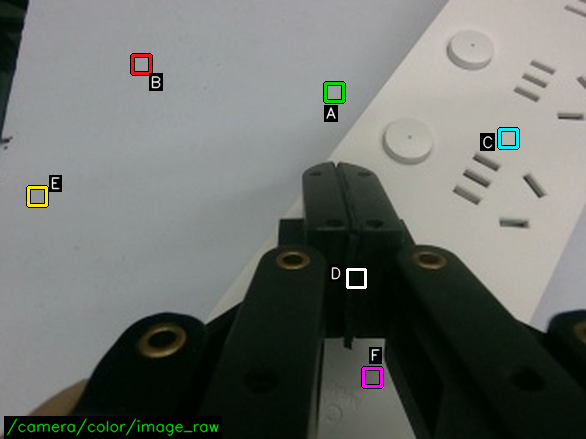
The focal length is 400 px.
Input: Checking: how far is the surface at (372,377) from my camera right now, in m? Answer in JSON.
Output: {"answer_m": 0.087}
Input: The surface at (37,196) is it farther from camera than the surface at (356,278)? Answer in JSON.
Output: {"answer": true}
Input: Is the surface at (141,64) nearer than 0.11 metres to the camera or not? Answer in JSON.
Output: {"answer": false}
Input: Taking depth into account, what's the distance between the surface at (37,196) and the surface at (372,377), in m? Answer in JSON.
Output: {"answer_m": 0.141}
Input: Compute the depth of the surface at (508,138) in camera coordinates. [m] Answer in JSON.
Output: {"answer_m": 0.120}
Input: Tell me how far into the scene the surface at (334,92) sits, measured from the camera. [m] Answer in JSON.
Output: {"answer_m": 0.168}
